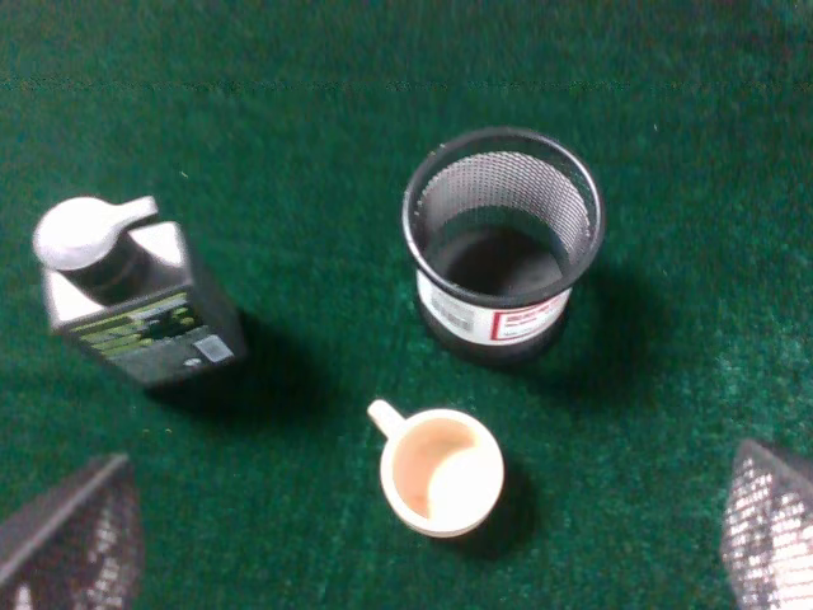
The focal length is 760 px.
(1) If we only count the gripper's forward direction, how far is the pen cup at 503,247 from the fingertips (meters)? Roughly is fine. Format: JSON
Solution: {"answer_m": 0.31}
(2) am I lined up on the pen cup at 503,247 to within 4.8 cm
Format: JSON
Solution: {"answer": false}
